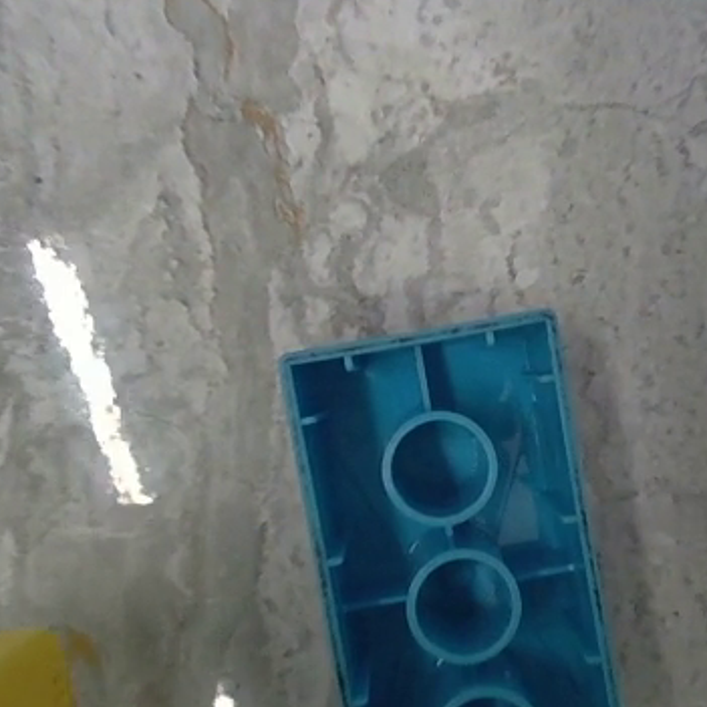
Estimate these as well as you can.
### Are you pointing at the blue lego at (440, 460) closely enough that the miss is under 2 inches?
Yes.

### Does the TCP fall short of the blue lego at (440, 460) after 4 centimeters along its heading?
No.

